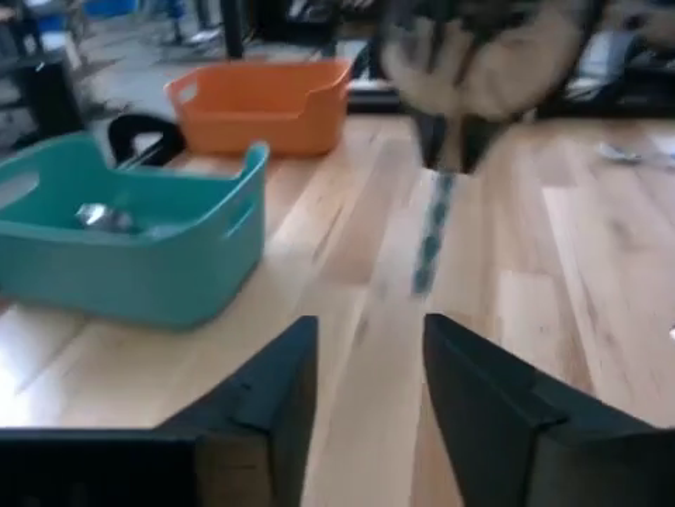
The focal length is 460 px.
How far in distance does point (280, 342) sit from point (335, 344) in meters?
0.193

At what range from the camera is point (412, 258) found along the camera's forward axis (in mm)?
345

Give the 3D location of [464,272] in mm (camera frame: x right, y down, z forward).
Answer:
(91, 14, 327)

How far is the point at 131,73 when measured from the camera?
4.654 meters

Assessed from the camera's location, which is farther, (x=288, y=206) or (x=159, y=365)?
(x=288, y=206)

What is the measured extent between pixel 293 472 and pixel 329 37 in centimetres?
16.8

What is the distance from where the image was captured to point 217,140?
20.71 inches

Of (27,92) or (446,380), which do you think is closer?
(446,380)

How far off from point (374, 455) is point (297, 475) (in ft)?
0.498

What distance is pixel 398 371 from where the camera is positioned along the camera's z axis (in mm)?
256

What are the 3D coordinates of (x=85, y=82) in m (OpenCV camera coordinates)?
(-2.272, -1.536, 4.072)

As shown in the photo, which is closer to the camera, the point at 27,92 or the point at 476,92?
the point at 476,92

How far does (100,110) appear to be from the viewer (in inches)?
140.20

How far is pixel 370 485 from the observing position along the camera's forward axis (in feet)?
0.661

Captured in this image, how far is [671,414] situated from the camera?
222 mm

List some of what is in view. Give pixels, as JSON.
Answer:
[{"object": "teal handle", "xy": [429, 241]}]

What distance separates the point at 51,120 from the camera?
10.102ft

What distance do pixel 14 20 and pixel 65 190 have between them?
4052mm
